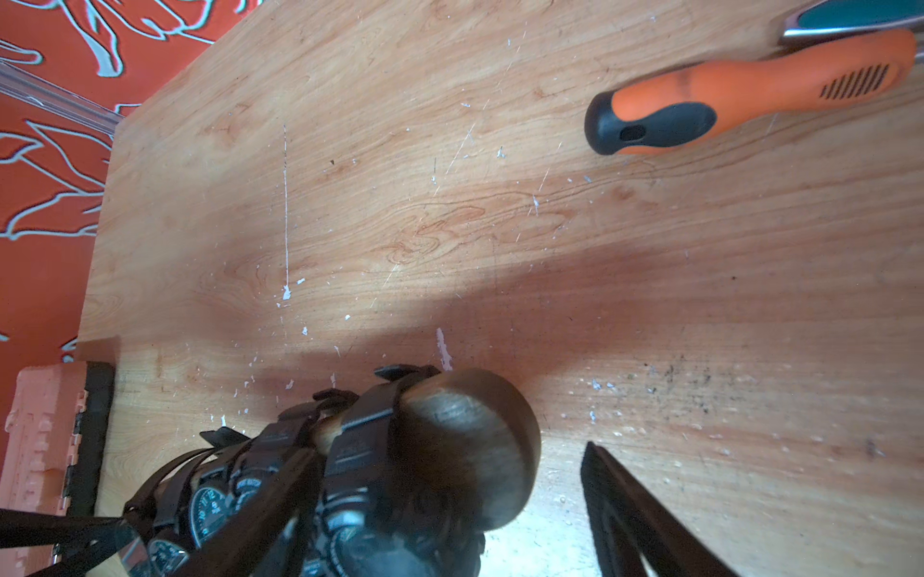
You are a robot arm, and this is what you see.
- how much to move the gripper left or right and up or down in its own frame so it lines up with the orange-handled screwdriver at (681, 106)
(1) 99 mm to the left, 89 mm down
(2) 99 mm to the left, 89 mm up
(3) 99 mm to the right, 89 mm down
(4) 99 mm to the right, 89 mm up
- 4
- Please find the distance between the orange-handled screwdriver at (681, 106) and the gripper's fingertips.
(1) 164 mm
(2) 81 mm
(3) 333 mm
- 1
